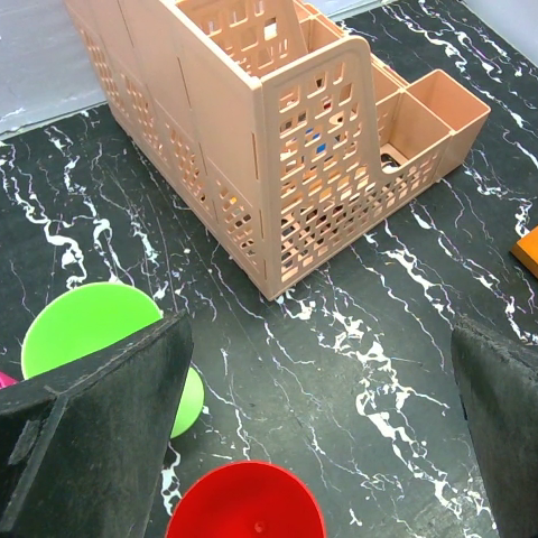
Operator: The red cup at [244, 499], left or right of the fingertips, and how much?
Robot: 0.052 m left, approximately.
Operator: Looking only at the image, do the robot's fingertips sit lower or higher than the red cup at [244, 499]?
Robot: The robot's fingertips are higher in the image.
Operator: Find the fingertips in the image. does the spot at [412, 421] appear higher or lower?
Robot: The spot at [412, 421] is lower in the image.
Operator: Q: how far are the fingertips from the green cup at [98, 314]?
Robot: That's about 0.203 m.
